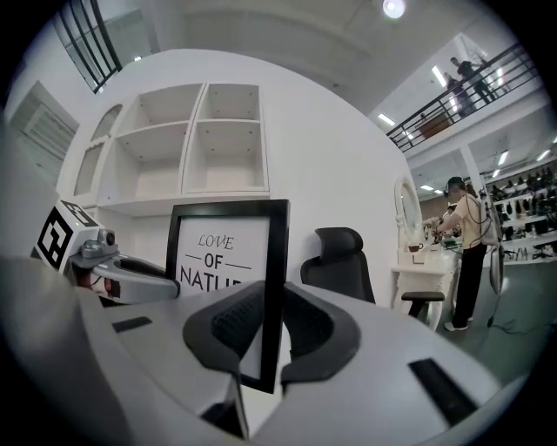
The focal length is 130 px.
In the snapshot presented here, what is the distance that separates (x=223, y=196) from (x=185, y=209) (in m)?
0.257

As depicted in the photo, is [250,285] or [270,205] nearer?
[250,285]

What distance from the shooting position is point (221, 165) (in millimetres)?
617

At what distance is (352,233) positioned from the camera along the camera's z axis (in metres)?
0.662

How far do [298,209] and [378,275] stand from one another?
75.8cm

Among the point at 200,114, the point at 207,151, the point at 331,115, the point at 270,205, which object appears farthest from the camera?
the point at 331,115

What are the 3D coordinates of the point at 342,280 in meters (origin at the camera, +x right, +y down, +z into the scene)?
(0.315, 0.294, 0.588)

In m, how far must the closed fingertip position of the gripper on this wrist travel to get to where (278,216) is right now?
0.059

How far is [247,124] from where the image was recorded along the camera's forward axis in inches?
17.65

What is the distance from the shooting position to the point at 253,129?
0.480 m

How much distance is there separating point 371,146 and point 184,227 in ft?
4.802

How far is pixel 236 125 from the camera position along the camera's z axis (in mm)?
448

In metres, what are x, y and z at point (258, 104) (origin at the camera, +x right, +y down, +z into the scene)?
(-0.090, -0.532, 0.478)

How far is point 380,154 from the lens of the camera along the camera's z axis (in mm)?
1012

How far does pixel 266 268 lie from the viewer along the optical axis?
112 millimetres

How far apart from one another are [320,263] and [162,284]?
0.563 meters

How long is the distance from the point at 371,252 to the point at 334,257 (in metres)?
0.411

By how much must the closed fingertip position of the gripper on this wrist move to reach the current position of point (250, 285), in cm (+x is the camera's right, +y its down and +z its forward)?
(-1.6, -0.3, -0.9)

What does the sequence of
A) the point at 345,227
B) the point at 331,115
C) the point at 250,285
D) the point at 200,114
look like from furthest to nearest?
the point at 331,115 → the point at 345,227 → the point at 200,114 → the point at 250,285

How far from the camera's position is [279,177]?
2.221ft

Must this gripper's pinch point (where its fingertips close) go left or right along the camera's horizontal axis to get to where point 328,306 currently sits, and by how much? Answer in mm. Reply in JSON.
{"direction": "right", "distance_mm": 36}

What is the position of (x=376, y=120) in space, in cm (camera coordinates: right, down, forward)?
(322.5, -335.0, 313.8)

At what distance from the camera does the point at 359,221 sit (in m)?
0.783

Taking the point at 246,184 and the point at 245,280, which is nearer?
the point at 245,280

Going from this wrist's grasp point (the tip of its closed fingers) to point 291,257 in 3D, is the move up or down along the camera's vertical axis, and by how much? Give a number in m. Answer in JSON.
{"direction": "down", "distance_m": 0.121}

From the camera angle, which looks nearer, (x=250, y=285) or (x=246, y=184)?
(x=250, y=285)

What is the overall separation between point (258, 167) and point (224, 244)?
0.478m
